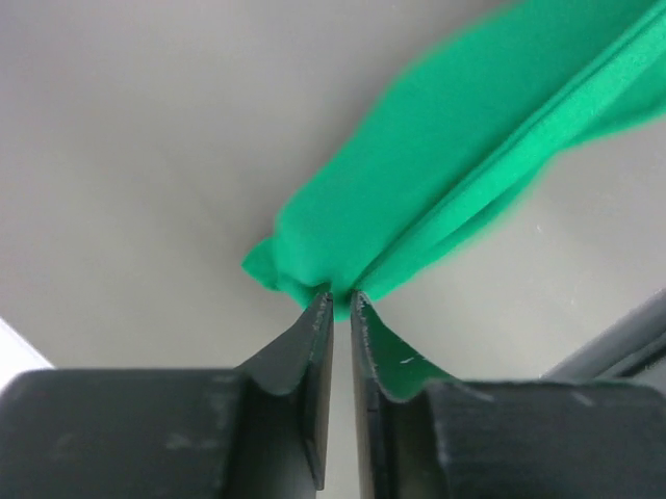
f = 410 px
**Say the depth of the green t-shirt @ (437, 167). Give it in centimeters.**
Approx. 26.1cm

**Which one is more in the foreground, the surface at (622, 83) or the surface at (330, 481)?**
The surface at (622, 83)

**How far from the camera would you say the surface at (622, 78) is? Give it in centimeters.**
Approx. 24.1cm

**what is distance of the surface at (557, 224) to the camera
Give it in centimeters.**
Approx. 28.2cm

**Need the farther of the surface at (153, 243) and the surface at (287, 50) from the camera.**
The surface at (153, 243)

**i need the depth for the surface at (386, 206)
Give it in centimeters.**
Approx. 27.2cm

